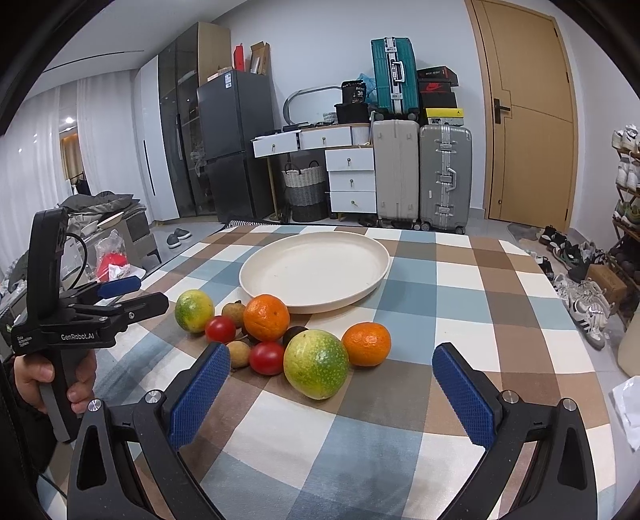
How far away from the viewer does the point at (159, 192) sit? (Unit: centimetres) Around 297.0 centimetres.
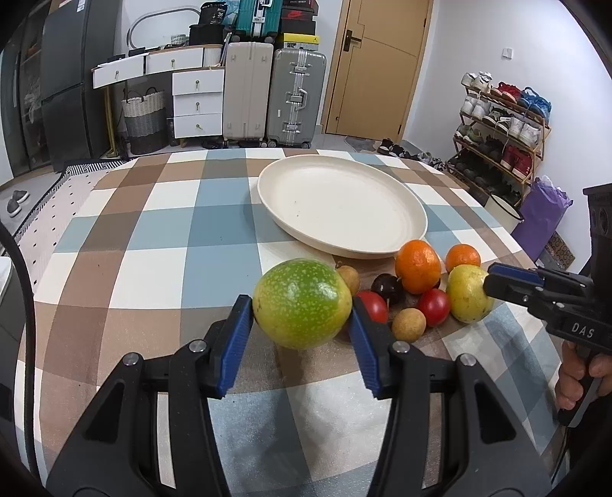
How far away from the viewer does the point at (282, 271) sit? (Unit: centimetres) Around 10.8 centimetres.
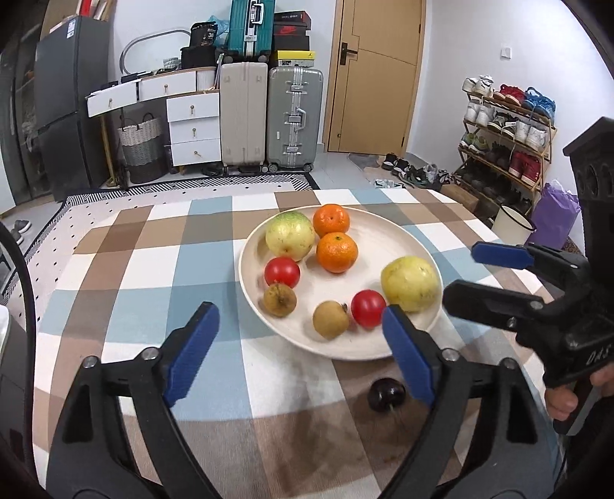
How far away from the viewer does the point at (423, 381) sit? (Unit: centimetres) Around 6.2 centimetres.
